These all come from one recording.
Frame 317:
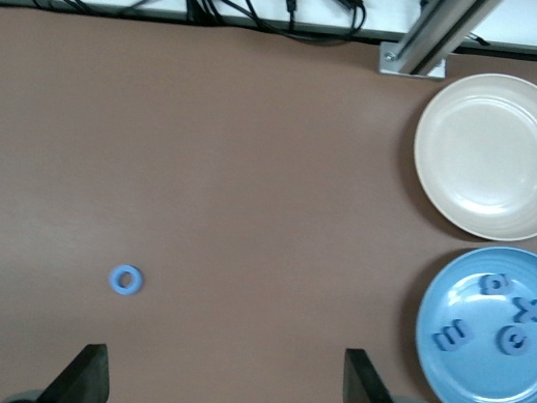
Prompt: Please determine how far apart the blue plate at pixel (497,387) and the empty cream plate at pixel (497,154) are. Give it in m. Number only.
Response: 0.267

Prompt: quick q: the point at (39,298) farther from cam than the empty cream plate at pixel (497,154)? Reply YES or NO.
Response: NO

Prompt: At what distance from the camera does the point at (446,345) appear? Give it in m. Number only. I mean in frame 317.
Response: 0.442

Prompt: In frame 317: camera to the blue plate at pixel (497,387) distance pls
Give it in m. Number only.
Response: 0.441

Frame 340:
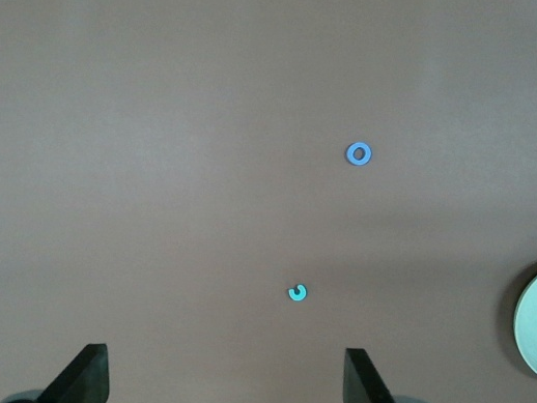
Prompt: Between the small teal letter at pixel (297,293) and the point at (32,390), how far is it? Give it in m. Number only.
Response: 0.453

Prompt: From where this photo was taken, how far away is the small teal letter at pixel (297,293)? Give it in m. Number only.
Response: 0.604

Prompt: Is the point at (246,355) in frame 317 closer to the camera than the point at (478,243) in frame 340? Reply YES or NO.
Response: YES

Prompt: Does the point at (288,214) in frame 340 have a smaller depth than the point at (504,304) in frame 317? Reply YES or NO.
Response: NO

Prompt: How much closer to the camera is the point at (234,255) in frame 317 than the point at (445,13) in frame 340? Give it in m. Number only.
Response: 0.135

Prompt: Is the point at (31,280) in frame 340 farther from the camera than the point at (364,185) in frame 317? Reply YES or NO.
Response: YES

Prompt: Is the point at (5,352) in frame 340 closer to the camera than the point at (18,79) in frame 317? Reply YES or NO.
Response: NO

